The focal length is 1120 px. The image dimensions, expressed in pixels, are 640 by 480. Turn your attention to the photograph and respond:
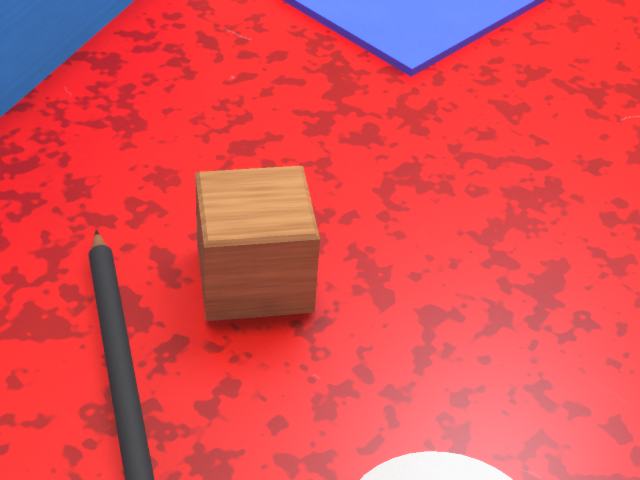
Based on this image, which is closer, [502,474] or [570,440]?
[502,474]

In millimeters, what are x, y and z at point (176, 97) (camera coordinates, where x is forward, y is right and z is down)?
(452, -58, -57)

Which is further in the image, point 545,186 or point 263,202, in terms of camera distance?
point 545,186

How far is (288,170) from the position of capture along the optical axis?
366 millimetres

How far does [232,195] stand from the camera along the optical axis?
1.167 feet

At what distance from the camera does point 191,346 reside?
1.167 feet

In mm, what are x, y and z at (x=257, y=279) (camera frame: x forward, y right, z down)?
(353, -20, 12)

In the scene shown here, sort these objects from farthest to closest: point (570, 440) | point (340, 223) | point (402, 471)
point (340, 223), point (570, 440), point (402, 471)

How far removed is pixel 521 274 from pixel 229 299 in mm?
103

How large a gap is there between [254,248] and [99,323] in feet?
0.185

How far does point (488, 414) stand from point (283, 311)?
7.3 cm

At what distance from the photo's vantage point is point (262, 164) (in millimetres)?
424

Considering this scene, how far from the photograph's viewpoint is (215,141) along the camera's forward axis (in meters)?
0.432

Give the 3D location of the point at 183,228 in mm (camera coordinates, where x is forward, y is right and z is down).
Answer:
(395, -48, -4)

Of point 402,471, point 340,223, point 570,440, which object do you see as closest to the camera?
point 402,471

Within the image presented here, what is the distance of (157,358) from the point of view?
0.351m

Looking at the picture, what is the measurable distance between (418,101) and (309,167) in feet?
0.208

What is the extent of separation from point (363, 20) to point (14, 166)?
0.168m

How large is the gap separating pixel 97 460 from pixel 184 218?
10.6 centimetres

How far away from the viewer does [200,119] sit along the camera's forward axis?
442 millimetres

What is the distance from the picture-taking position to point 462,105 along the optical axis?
45.8 centimetres

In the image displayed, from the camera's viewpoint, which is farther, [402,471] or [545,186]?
[545,186]

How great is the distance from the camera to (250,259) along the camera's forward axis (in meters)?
0.346
